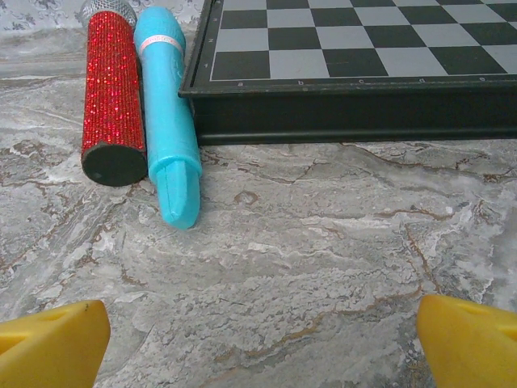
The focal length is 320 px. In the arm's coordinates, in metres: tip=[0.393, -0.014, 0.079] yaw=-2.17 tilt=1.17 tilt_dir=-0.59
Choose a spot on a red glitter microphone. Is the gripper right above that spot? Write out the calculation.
Red glitter microphone: pixel (114, 158)
Where the gripper would land: (266, 367)
Gap right in the picture ≈ -0.090 m
Gap up in the picture ≈ 0.108 m
Picture right, in the arm's axes = (cos(yaw), sin(yaw)) = (cos(-2.17), sin(-2.17)) = (-0.564, -0.826)
Picture up, in the arm's axes = (-sin(yaw), cos(yaw)) = (0.826, -0.564)
Move = gap right · picture right + gap up · picture up = -0.090 · (-0.564, -0.826) + 0.108 · (0.826, -0.564) = (0.140, 0.013) m
Target = tip + move = (0.393, -0.014) + (0.140, 0.013) = (0.533, -0.001) m
Distance to move = √(0.140² + 0.013²) = 0.141 m
Lined up (within 0.02 m)? 0.141 ≥ 0.02, so no
